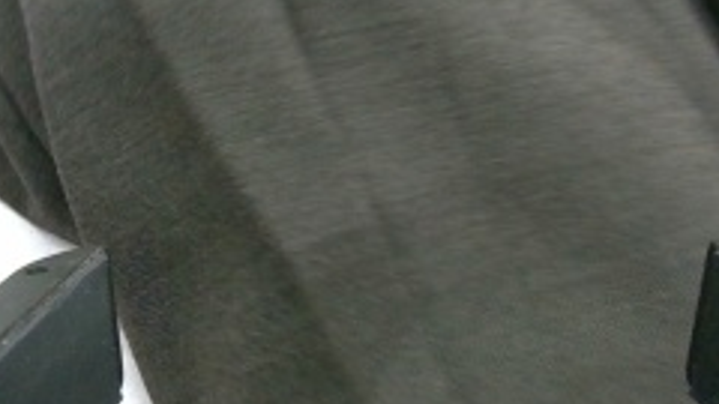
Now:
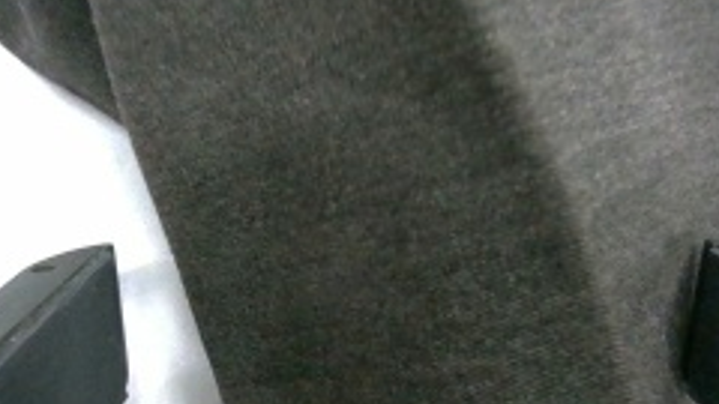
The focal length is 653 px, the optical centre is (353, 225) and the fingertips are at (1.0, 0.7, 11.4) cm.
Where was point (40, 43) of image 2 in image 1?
[40, 209]
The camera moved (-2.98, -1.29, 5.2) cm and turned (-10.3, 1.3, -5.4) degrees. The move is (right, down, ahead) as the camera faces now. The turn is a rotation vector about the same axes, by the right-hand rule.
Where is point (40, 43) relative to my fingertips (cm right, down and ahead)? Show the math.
In image 1: (40, 209)
Lens distortion: small, but the point shifts too little to triangulate reliably
Depth ≈ 10.5 cm
Right of the camera = (x − centre x) × depth ÷ focal length = (40 − 353) × 10.5 ÷ 653 = -5.0 cm
Down from the camera = (y − centre y) × depth ÷ focal length = (43 − 225) × 10.5 ÷ 653 = -2.9 cm
From the fingertips = (right, down, depth) − fingertips = (-5.0, -2.9, 10.5) − (1.0, 0.7, 11.4) = (-6.0, -3.6, -0.9) cm
Would the fingertips close on that exact spot? no
